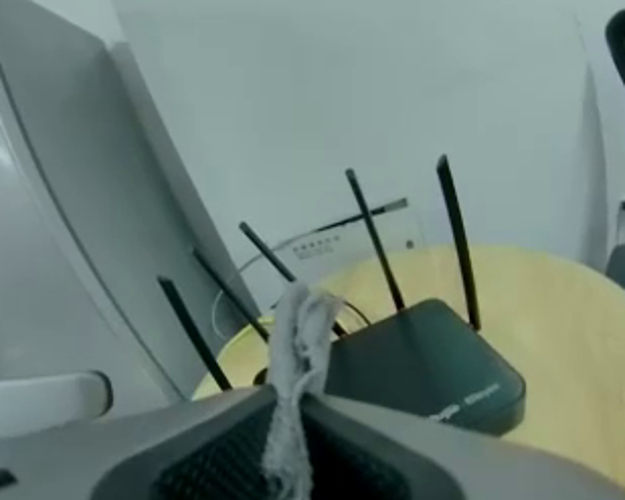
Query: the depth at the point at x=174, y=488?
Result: 56 millimeters
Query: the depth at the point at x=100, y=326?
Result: 378 millimeters
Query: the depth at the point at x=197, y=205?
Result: 856 millimeters
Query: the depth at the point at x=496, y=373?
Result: 245 millimeters
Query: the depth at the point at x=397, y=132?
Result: 561 millimeters
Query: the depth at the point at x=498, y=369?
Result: 248 millimeters
